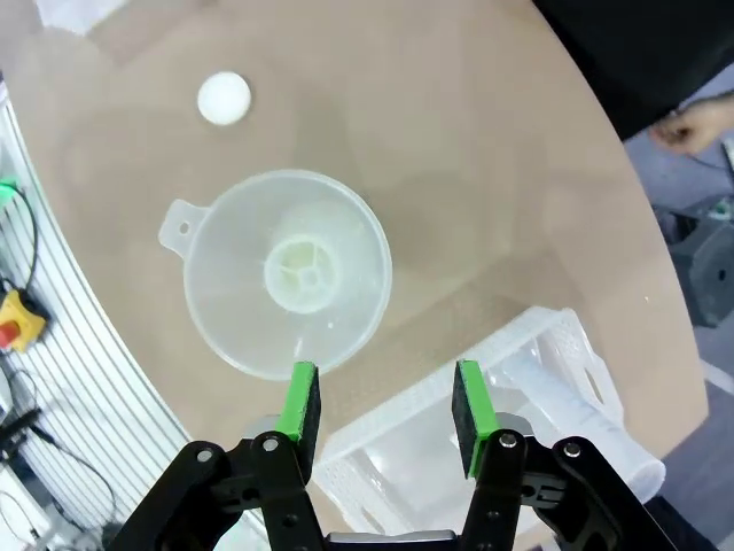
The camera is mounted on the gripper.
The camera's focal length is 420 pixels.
Q1. What distance is pixel x=689, y=183 from the camera at?
[A] 249 centimetres
[B] 127 centimetres
[C] 33 centimetres
[D] 65 centimetres
A1. [B]

Q2. Could you estimate how far pixel x=48, y=152 is from the camera?
[A] 24 centimetres
[B] 38 centimetres
[C] 59 centimetres
[D] 91 centimetres
A2. [B]

Q3. Range to pixel x=437, y=133?
[A] 60 centimetres
[B] 39 centimetres
[C] 17 centimetres
[D] 25 centimetres
A3. [B]

Q4. Give me the range from the camera to pixel x=234, y=503.
[A] 9 centimetres
[B] 14 centimetres
A4. [A]

Q5. Not the pixel distance, the real one: how far is pixel x=393, y=344 from pixel x=437, y=133?
[A] 22 centimetres
[B] 34 centimetres
A5. [A]

Q6. Distance of pixel x=689, y=183 relative to pixel x=48, y=152?
[A] 190 centimetres
[B] 323 centimetres
A6. [A]

Q7. Estimate the distance that separates pixel x=234, y=503 and pixel x=213, y=54.
[A] 25 centimetres
[B] 43 centimetres
A7. [B]

